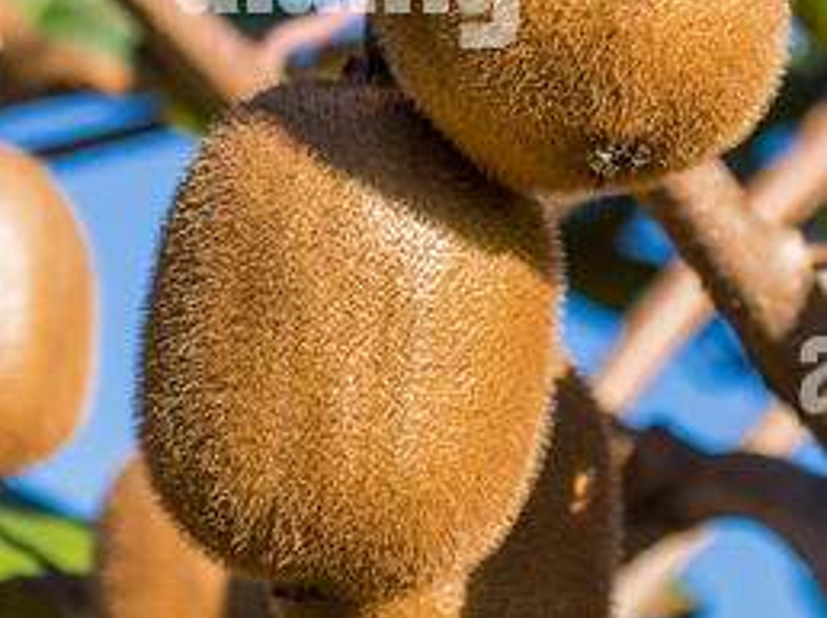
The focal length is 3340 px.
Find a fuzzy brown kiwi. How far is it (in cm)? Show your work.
Location: (347, 344)
Edges: (341, 81), (354, 593)
Span in pixels = √((354 − 341)² + (593 − 81)²) = 512 px
Real span ≈ 6.0 cm
Distance from the camera = focal length × real span ÷ span in pixels = 3340 × 6.0 ÷ 512 = 39.1 cm
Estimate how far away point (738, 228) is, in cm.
42.2
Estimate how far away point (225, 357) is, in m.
0.39
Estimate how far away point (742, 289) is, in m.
0.42
